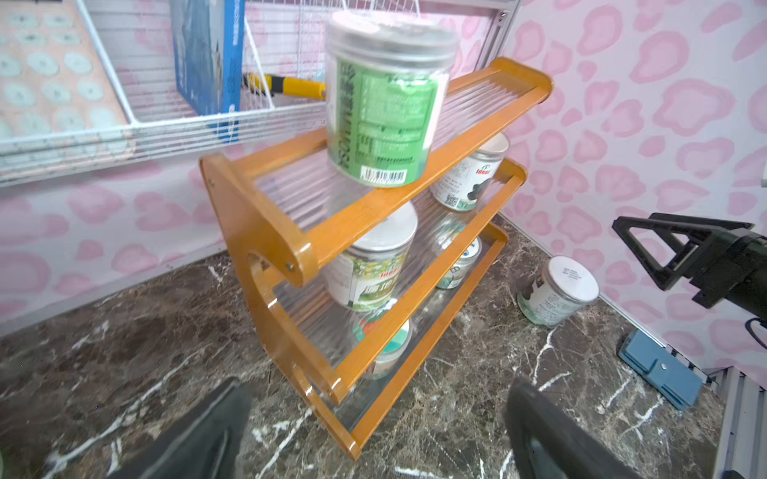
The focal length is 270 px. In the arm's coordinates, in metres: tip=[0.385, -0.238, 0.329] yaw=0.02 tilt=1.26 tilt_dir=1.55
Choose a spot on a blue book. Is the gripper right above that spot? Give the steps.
Blue book: at (209, 22)
Going straight down, the gripper lands: below the image
Gap right in the image ~ -0.143 m
Gap up in the image ~ 0.242 m
Image right, in the arm's axes = (cos(yaw), sin(yaw)) = (cos(0.02), sin(0.02)) = (1.000, 0.020)
Image up, in the arm's axes = (-sin(yaw), cos(yaw)) = (-0.020, 1.000)
Move = gap right * image right + gap up * image up = -0.143 * (1.000, 0.020) + 0.242 * (-0.020, 1.000) = (-0.148, 0.239) m
Goal = tip + move = (0.385, -0.238) + (-0.148, 0.239) = (0.237, 0.001) m
Length of the move = sqrt((-0.148)**2 + 0.239**2) = 0.281 m
Lined up (within 0.02 m)? 0.281 >= 0.02, so no
